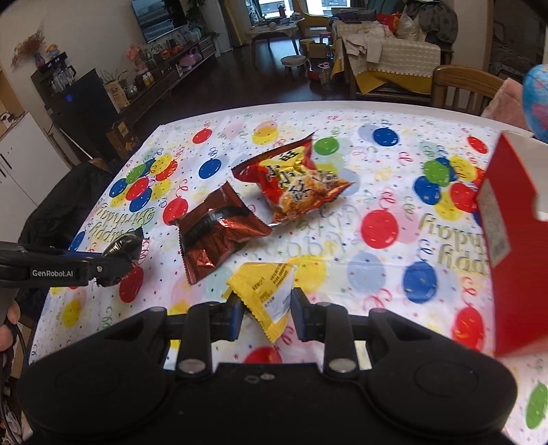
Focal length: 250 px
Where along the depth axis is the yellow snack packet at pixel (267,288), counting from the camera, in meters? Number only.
0.139
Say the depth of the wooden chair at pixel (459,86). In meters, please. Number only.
0.501
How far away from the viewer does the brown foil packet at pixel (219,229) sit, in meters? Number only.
0.249
